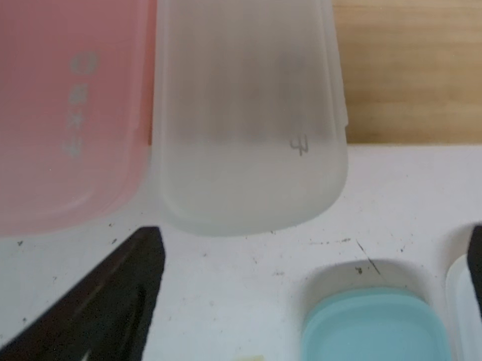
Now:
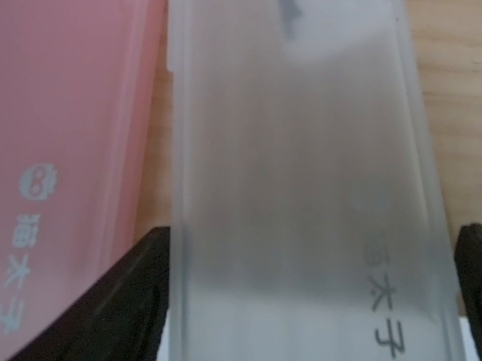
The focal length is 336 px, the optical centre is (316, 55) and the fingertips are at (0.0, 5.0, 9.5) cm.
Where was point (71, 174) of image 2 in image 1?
[108, 56]
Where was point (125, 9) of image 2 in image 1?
out of view
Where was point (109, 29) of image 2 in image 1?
out of view
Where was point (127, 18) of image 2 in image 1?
out of view
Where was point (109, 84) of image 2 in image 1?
out of view
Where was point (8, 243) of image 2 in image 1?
[65, 104]
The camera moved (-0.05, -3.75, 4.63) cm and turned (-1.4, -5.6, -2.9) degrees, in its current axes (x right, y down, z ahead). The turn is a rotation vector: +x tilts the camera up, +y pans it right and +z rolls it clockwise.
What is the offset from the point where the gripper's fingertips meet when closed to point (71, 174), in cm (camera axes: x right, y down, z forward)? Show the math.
Same point in image 1: (108, 56)
Lens distortion: small
With the camera's turn undone = (108, 56) rotated by (1.4, 5.6, 2.9) degrees = (151, 39)
Parallax in y = 39 - 174 = -135 px
Pixels from centre = 39 - 55 = -16 px
Depth = (focal length · move down - pixels from centre · move ahead) / parallax = (336 · (-3.75) - (-16) · 4.63) / (-135) = (-1260 - (-74.08)) / (-135) = -1185.92 / (-135) = 8.8 cm
Right of the camera ≈ -6.4 cm
Down from the camera ≈ 2.9 cm
From the fingertips = (right, down, depth) - fingertips = (-6.4, 2.9, 8.8) - (0.0, 5.0, 9.5) = (-6.4, -2.1, -0.7) cm
If I closed now, would that point be between the fingertips? no
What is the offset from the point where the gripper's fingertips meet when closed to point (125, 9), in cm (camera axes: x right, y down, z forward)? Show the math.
Same point in image 1: out of view, so can't triangulate
Depth by eye ≈ 10.9 cm
Right of the camera = (x - centre x) · depth / focal length = (125 - 316) · 10.9 / 336 = -6.2 cm
Down from the camera = (y - centre y) · depth / focal length = (9 - 55) · 10.9 / 336 = -1.5 cm
From the fingertips = (right, down, depth) - fingertips = (-6.2, -1.5, 10.9) - (0.0, 5.0, 9.5) = (-6.2, -6.5, 1.4) cm
If I closed now, would that point be between the fingertips? no
